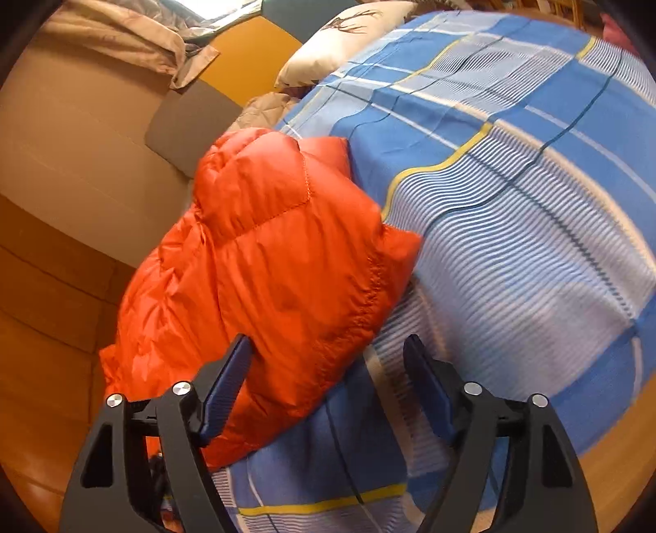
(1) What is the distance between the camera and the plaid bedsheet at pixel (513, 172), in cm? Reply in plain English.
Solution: In this image, the depth of the plaid bedsheet at pixel (513, 172) is roughly 11.0 cm.
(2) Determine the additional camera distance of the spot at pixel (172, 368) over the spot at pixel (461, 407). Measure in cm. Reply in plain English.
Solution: Taking the spot at pixel (461, 407) as the reference, the spot at pixel (172, 368) is farther away by 8.3 cm.
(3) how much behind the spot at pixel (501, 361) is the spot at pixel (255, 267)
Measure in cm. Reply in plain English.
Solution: Relative to the spot at pixel (501, 361), the spot at pixel (255, 267) is further back by 3.9 cm.
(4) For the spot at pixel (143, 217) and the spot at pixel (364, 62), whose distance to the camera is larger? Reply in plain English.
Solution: When the spot at pixel (143, 217) and the spot at pixel (364, 62) are compared by camera distance, the farther is the spot at pixel (143, 217).
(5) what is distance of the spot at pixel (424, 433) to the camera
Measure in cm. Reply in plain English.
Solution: Relative to the camera, the spot at pixel (424, 433) sits at a depth of 9.7 cm.
